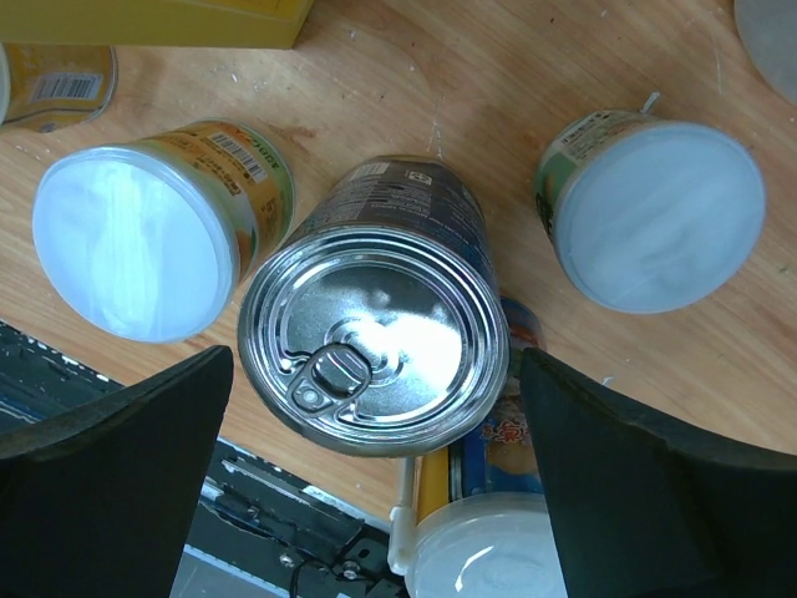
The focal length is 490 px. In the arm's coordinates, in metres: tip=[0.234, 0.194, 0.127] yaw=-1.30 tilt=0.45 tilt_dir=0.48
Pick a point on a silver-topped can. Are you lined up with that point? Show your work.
Silver-topped can: at (375, 336)
Spot straight below the gripper: (375, 353)
Gap right in the image: about -0.001 m
Gap up in the image: about 0.005 m
Image right, in the arm's axes = (cos(yaw), sin(yaw)) = (cos(-1.30), sin(-1.30)) = (0.267, -0.964)
Image up, in the arm's axes = (-sin(yaw), cos(yaw)) = (0.964, 0.267)
Move = gap right * image right + gap up * image up = -0.001 * (0.267, -0.964) + 0.005 * (0.964, 0.267) = (0.005, 0.002) m
New position = tip + move = (0.234, 0.194) + (0.005, 0.002) = (0.239, 0.196) m
Distance to move = sqrt(0.005^2 + 0.002^2) = 0.005 m
Lined up (within 0.02 m)? 0.005 < 0.02, so yes
